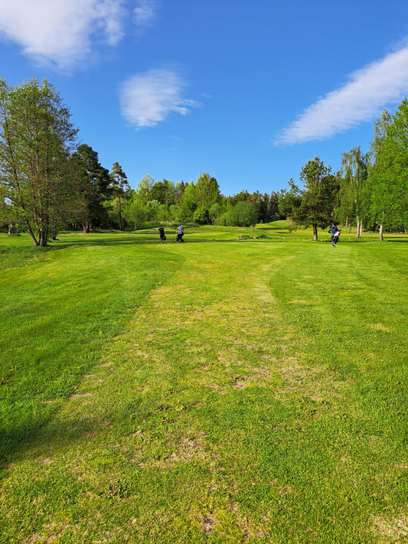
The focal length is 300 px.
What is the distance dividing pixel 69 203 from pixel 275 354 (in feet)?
96.2

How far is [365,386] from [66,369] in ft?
18.4

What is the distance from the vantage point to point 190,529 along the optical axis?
2.87 m

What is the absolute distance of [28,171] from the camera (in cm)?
2830

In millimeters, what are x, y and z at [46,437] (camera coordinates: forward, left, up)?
(4195, 2208, -2315)

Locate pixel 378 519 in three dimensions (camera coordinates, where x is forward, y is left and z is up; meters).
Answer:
(2.90, -1.69, -2.39)

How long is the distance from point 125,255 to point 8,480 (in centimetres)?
1825

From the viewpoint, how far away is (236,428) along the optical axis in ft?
13.7

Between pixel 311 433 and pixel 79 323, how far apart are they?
6966 mm

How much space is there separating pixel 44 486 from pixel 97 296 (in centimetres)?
848

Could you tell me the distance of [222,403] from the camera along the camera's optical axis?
473 cm

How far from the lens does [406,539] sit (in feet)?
8.98

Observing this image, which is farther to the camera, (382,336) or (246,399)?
(382,336)

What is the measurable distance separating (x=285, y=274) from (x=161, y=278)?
19.7 feet

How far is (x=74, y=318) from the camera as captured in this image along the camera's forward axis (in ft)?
29.9

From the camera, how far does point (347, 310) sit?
8.92 meters

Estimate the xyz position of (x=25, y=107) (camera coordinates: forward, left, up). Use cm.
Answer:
(2741, 1631, 1505)

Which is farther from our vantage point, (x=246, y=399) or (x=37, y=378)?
(x=37, y=378)

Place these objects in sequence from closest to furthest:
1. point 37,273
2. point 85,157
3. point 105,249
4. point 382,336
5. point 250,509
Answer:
point 250,509 → point 382,336 → point 37,273 → point 105,249 → point 85,157

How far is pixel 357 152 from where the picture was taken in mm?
63781

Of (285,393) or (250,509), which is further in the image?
(285,393)

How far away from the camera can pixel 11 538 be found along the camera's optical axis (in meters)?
2.88

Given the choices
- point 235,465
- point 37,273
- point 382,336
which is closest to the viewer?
point 235,465
